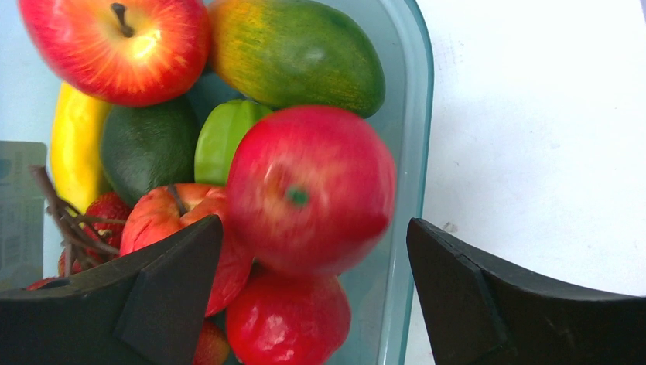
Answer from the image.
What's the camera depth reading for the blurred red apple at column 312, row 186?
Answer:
Roughly 0.127 metres.
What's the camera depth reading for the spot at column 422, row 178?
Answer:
Roughly 0.167 metres.
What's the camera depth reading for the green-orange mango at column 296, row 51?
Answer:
Roughly 0.168 metres.
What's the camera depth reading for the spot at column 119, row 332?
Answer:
Roughly 0.072 metres.
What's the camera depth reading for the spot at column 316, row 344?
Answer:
Roughly 0.184 metres.
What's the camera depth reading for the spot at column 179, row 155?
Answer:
Roughly 0.189 metres.
